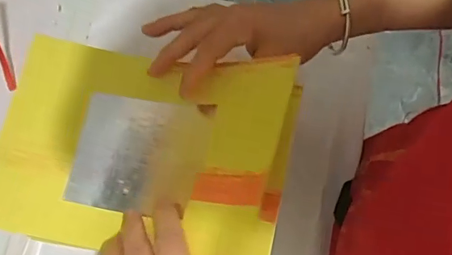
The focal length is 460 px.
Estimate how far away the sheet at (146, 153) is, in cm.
34.7
